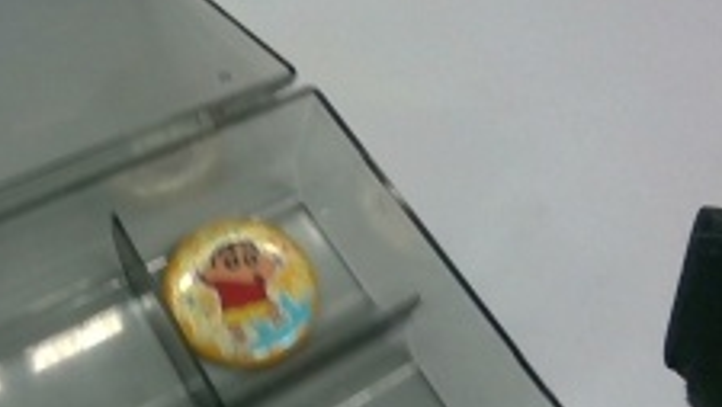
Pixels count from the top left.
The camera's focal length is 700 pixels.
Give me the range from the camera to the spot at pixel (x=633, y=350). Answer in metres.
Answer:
0.229 metres
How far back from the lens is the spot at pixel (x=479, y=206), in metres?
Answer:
0.242 metres
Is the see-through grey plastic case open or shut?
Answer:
Open
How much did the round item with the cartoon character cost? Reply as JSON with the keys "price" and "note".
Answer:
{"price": null, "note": "The photo can't show what it cost."}
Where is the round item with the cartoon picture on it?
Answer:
In a compartment of the clear grey plastic box
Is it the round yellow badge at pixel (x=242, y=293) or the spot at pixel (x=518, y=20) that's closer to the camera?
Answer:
the round yellow badge at pixel (x=242, y=293)
